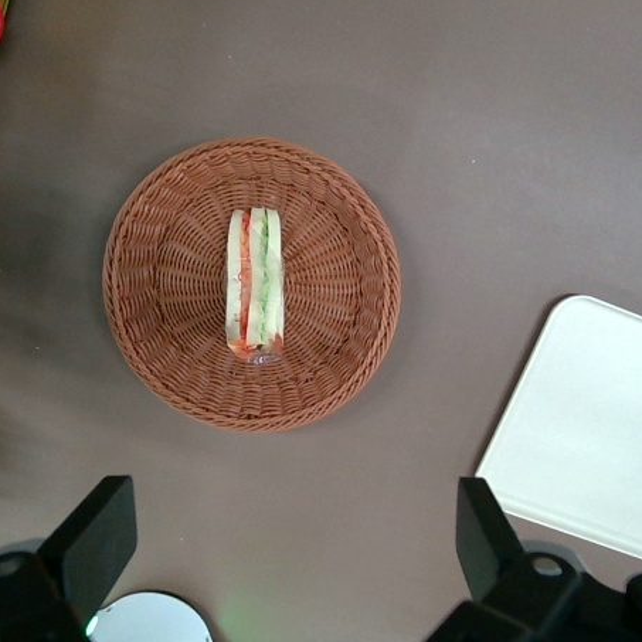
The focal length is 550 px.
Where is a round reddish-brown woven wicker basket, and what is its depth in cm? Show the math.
Location: (167, 245)
Endpoints: (102, 284), (400, 284)
Apparent size = 400 - 102 = 298 px
Actual size ≈ 29.4 cm
Depth = focal length * actual size / apparent size = 550 * 29.4 / 298 = 54.3 cm
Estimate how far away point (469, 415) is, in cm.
62.1
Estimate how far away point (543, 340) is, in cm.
59.8
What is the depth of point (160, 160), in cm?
56.9
